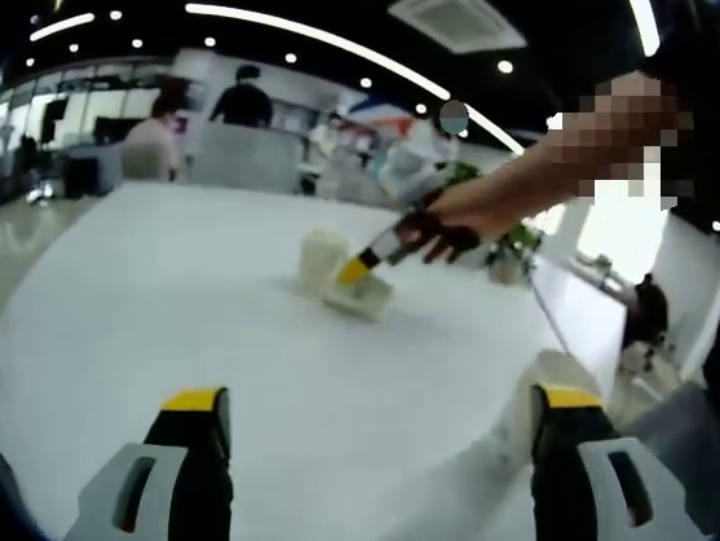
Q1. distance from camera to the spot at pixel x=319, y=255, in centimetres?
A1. Close to 38 cm.

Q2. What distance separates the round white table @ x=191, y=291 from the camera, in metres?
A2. Approximately 0.32 m.

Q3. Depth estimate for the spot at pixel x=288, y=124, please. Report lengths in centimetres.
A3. 429 cm or so.

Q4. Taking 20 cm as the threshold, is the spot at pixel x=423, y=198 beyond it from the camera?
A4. Yes

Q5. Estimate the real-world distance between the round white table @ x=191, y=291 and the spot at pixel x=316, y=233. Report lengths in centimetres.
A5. Just about 20 cm.

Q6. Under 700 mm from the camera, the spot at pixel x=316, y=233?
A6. Yes

